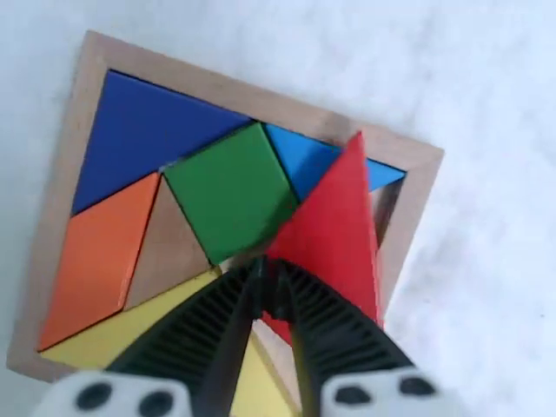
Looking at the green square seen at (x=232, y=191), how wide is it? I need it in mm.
34 millimetres
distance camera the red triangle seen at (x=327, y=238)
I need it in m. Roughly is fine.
0.12 metres
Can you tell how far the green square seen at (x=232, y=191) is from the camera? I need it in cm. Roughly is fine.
12 centimetres
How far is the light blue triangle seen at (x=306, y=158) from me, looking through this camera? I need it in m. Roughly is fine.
0.12 metres
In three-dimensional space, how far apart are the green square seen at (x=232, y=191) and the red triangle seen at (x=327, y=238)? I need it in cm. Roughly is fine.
3 centimetres
